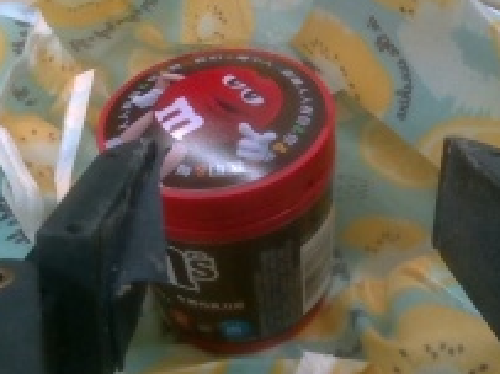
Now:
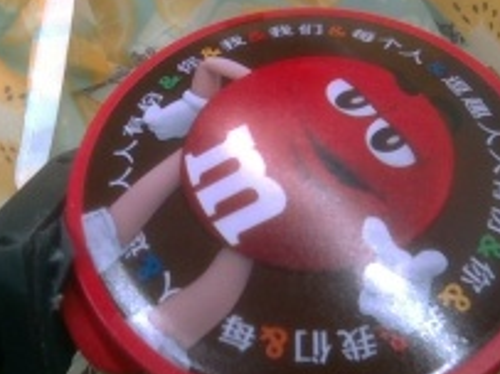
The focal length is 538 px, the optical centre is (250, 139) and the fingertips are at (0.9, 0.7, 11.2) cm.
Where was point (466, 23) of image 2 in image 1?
[312, 54]
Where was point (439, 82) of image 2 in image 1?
[279, 72]
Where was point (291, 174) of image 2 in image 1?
[205, 112]
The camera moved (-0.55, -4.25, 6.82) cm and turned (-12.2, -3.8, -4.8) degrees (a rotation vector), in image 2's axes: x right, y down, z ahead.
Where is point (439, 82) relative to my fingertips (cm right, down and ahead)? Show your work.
Same point in image 1: (279, 72)
Lens distortion: small
Without the rotation = (279, 72) rotated by (12.2, 3.8, 4.8) degrees = (328, -46)
Shift in y = -46 - 82 = -128 px
Pixels from centre = -46 - 139 = -185 px
Depth = (focal length * move down - pixels from centre * move ahead) / shift = (538 * (-4.25) - (-185) * 6.82) / (-128) = (-2286.5 - (-1261.7)) / (-128) = -1024.8 / (-128) = 8.0 cm
Right of the camera = (x - centre x) * depth / focal length = (439 - 250) * 8.0 / 538 = 2.8 cm
Down from the camera = (y - centre y) * depth / focal length = (82 - 139) * 8.0 / 538 = -0.8 cm
From the fingertips = (right, down, depth) - fingertips = (2.8, -0.8, 8.0) - (0.9, 0.7, 11.2) = (1.9, -1.5, -3.2) cm
Between the fingers? no
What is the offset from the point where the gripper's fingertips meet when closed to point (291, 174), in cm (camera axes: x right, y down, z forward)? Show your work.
Same point in image 1: (205, 112)
Lens distortion: small
Without the rotation = (205, 112) rotated by (12.2, 3.8, 4.8) degrees = (247, -8)
Shift in y = -8 - 174 = -182 px
Pixels from centre = -8 - 139 = -147 px
Depth = (focal length * move down - pixels from centre * move ahead) / shift = (538 * (-4.25) - (-147) * 6.82) / (-182) = (-2286.5 - (-1002.54)) / (-182) = -1283.96 / (-182) = 7.1 cm
Right of the camera = (x - centre x) * depth / focal length = (291 - 250) * 7.1 / 538 = 0.5 cm
Down from the camera = (y - centre y) * depth / focal length = (174 - 139) * 7.1 / 538 = 0.5 cm
From the fingertips = (right, down, depth) - fingertips = (0.5, 0.5, 7.1) - (0.9, 0.7, 11.2) = (-0.4, -0.2, -4.1) cm
Between the fingers? maybe
